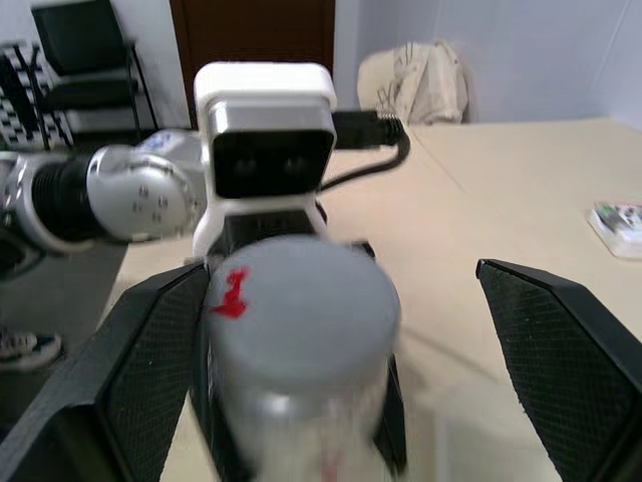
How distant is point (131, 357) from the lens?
0.061 meters

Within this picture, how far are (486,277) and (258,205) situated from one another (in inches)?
3.72

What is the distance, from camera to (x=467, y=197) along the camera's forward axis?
1.627ft

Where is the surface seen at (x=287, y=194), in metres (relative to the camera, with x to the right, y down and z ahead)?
(-0.011, -0.018, 0.159)

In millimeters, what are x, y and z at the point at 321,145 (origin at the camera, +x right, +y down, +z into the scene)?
(2, -32, 135)

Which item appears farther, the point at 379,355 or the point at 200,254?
the point at 200,254

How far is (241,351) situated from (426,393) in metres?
0.230

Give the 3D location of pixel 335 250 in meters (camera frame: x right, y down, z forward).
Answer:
(0.005, 0.003, 0.106)

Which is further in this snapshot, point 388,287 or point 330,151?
point 330,151

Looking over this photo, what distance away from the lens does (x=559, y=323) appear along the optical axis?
0.070m

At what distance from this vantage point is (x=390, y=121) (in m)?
0.163

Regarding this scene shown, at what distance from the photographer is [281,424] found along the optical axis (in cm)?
8.3

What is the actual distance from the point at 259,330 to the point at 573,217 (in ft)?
1.619

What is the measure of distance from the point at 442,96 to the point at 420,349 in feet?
3.289

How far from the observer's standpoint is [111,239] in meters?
0.249

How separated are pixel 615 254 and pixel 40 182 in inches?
19.57

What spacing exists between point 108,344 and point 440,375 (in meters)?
0.270

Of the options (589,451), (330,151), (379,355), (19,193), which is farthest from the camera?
(19,193)

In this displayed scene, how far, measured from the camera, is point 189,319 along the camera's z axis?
0.085 meters

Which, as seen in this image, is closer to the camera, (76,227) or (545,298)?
(545,298)

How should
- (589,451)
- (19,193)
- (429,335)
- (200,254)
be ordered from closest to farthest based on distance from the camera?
(589,451) < (200,254) < (19,193) < (429,335)

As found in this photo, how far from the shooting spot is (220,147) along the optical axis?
12.6 centimetres

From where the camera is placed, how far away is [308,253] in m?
0.105
